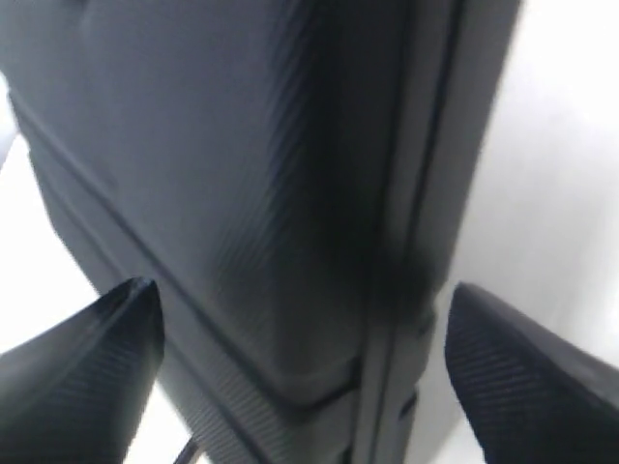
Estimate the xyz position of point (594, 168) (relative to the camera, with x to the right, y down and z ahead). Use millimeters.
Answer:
(112, -16, 187)

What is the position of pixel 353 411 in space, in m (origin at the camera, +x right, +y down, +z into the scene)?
(0.012, 0.052, 0.123)

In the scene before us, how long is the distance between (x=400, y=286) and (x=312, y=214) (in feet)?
0.105

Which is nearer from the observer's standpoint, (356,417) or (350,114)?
(350,114)

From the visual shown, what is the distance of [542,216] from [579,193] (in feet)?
0.052

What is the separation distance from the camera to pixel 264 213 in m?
0.086

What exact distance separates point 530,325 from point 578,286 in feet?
0.337

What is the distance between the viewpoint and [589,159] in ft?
0.621

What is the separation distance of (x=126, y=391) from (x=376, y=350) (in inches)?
2.19

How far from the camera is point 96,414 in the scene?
0.291 feet

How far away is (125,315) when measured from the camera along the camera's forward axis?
0.327 ft

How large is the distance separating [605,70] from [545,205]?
0.199ft

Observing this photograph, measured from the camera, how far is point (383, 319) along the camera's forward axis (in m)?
0.106

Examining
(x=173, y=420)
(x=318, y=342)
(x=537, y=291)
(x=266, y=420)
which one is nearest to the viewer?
(x=318, y=342)

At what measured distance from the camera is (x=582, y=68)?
0.200 meters

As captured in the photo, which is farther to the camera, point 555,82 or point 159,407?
point 159,407

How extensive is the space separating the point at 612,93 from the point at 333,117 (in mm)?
169

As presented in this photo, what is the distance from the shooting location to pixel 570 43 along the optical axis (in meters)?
0.206

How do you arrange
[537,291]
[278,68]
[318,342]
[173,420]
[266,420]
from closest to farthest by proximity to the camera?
[278,68], [318,342], [266,420], [537,291], [173,420]

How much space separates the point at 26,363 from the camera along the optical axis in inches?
3.12

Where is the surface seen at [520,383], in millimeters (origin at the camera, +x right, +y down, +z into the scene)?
(40, 32, 90)

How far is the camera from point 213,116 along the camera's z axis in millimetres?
88

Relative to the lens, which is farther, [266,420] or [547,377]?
[266,420]
